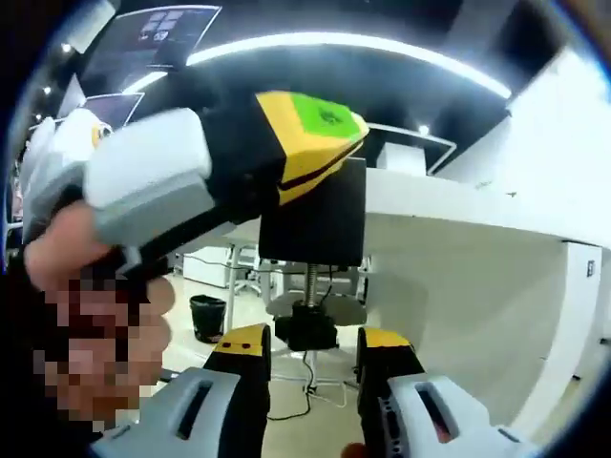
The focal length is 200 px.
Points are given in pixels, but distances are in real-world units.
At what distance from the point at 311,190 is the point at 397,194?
0.142 ft

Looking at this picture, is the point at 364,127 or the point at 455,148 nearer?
the point at 364,127

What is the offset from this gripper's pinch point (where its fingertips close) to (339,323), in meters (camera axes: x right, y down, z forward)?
(0.100, 0.386, 0.736)

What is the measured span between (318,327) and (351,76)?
115.56 inches

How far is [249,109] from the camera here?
0.047m

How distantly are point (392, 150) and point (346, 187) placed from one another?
11.608ft

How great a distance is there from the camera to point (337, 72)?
2.068 m

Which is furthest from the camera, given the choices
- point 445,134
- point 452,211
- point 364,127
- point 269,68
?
point 445,134

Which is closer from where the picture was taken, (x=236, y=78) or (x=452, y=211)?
(x=452, y=211)

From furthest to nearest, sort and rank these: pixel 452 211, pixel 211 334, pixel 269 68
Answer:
pixel 269 68 > pixel 211 334 > pixel 452 211

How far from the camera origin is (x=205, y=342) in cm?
111.8

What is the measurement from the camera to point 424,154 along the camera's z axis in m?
3.205

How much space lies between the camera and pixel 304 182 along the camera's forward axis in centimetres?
7.6

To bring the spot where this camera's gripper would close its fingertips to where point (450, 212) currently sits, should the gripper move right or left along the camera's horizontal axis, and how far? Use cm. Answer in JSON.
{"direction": "right", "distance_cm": 6.2}

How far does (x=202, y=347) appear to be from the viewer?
102.7 cm

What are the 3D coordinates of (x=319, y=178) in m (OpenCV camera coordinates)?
(0.002, -0.022, 0.085)

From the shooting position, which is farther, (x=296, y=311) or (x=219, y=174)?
(x=296, y=311)

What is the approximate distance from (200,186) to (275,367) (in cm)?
125.9

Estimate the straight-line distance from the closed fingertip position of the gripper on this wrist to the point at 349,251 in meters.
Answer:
0.059

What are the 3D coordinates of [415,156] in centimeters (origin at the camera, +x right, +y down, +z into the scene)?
(176.9, -129.5, 309.4)

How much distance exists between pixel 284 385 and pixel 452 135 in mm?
4161

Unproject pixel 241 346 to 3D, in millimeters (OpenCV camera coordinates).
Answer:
(-34, 53, 76)

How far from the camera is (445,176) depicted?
11.429ft

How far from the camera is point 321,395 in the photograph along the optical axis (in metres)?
0.733

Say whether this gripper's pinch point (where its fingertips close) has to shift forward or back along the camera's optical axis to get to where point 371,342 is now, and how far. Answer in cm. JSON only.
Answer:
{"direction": "back", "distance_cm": 4.7}

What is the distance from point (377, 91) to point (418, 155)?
1410 mm

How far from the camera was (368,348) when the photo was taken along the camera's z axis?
0.249 feet
